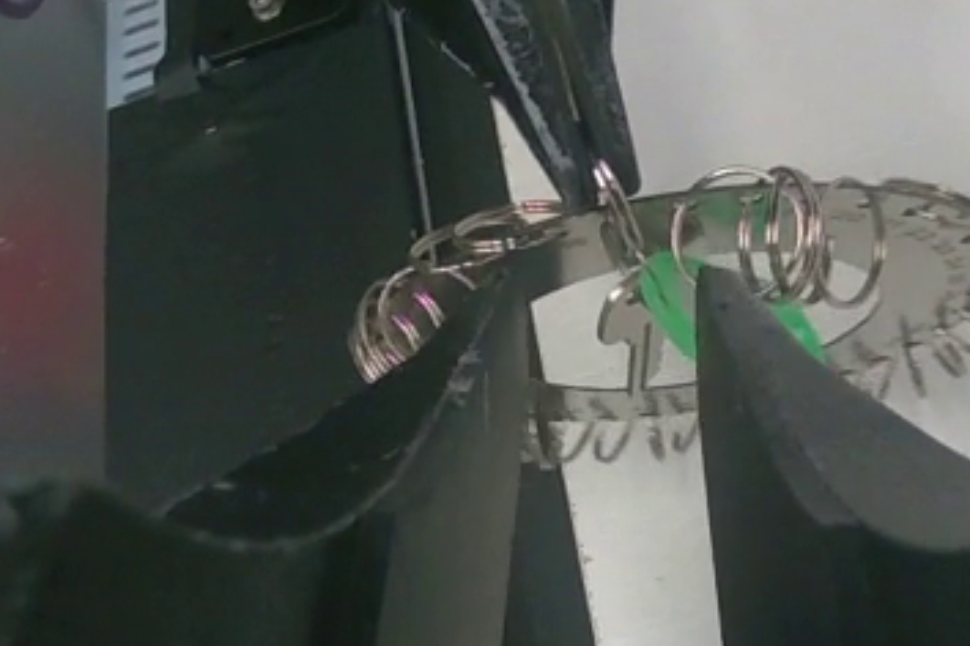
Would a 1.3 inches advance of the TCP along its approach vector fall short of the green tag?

no

